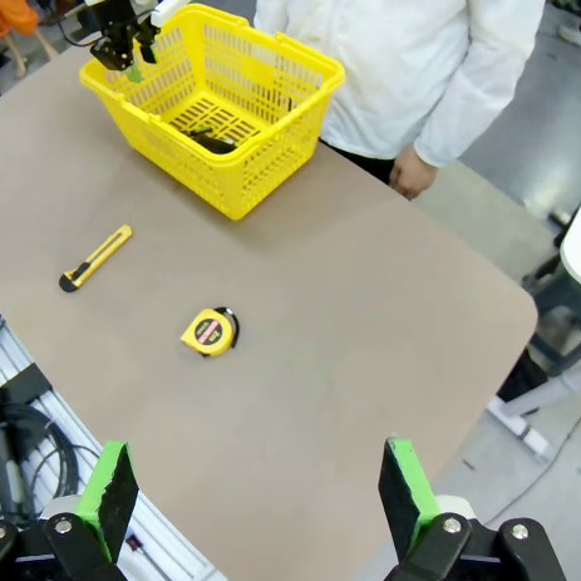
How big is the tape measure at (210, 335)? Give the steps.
Physical size ≈ 7.4 cm
Opposite edges: (199, 352), (230, 310)
Apparent size = √((230 - 199)² + (352 - 310)²) = 52 px
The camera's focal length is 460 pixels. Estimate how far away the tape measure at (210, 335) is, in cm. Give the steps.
Depth = focal length · physical size / apparent size = 460 · 7.4 / 52 = 65.5 cm
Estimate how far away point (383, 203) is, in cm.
69.9
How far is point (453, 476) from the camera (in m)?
1.395
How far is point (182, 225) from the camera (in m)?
0.708
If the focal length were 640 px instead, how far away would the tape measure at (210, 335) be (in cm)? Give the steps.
Depth = focal length · physical size / apparent size = 640 · 7.4 / 52 = 91.1 cm
